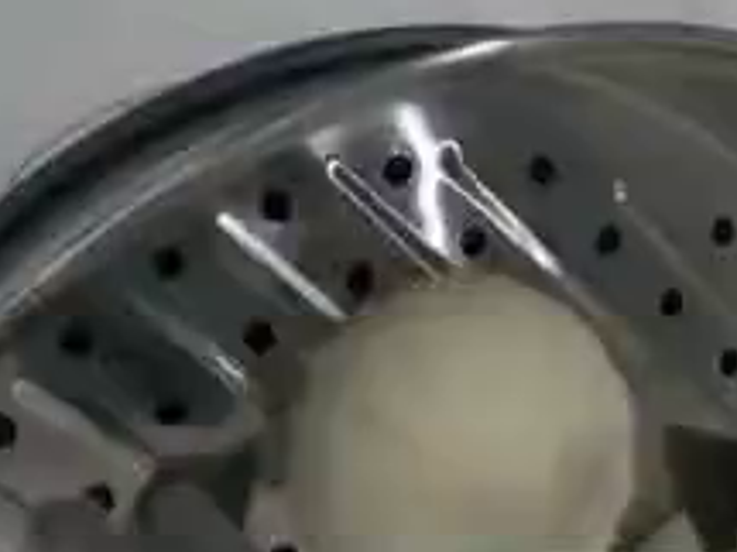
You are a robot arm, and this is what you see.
(1) Is the surface at (121,8) farther from the camera than the surface at (42,341), or is it the other way around?
Solution: the surface at (121,8)
(2) Which of the surface at (59,8) or the bun at (461,437) is the shorter distance from the camera?
Solution: the bun at (461,437)
(3) Next, the distance between the surface at (293,300) and the bun at (461,437).
Solution: about 0.050 metres
(4) In terms of depth, which comes first from the camera: the surface at (635,145) or the surface at (402,481)?
Solution: the surface at (402,481)
(5) Give the 3D distance separating the surface at (635,145) and the surface at (341,87).
Solution: about 0.086 metres
(6) Next, the distance between the surface at (402,481) and the surface at (42,341).
Solution: about 0.074 metres
(7) depth of the surface at (293,300)
Solution: about 0.235 metres
